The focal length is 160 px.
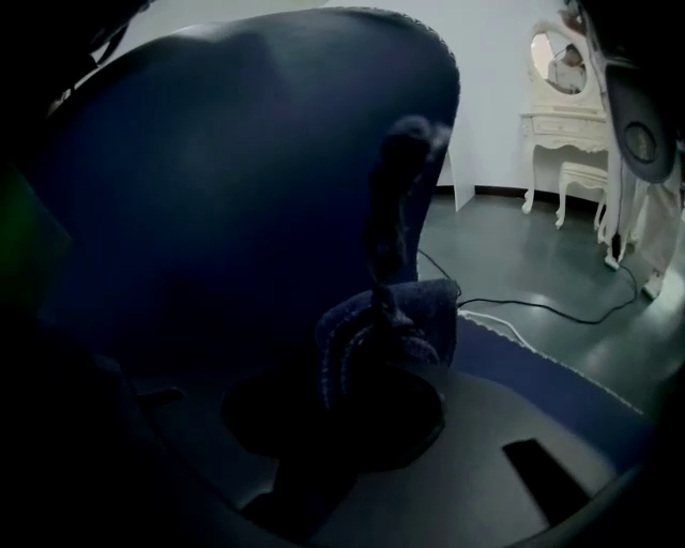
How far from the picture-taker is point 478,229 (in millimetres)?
944

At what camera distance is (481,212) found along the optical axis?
1106 millimetres

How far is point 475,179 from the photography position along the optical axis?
4.370 ft

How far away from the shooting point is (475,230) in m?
0.95

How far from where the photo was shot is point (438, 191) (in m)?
1.84

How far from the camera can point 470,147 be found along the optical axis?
45.52 inches

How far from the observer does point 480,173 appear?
1254mm
